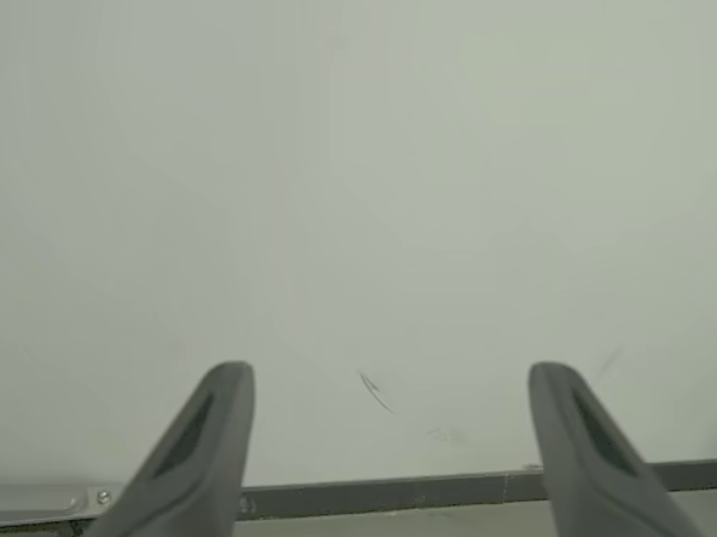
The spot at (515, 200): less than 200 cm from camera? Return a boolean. True
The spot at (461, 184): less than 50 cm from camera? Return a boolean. False
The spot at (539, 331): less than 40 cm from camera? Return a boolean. False
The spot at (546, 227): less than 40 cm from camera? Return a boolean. False
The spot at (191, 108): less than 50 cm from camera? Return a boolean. False
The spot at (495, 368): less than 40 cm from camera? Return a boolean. False
